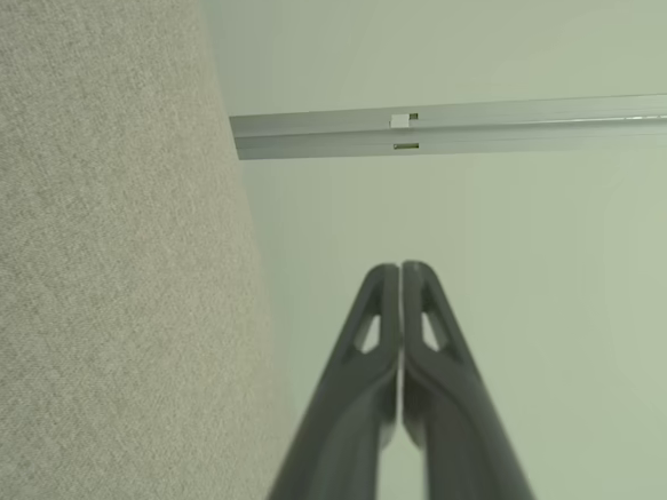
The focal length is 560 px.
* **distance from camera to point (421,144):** 754 millimeters
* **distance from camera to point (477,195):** 784 millimeters
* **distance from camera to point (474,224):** 811 millimeters
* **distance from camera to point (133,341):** 271 millimeters
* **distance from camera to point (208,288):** 359 millimeters
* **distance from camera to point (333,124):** 752 millimeters
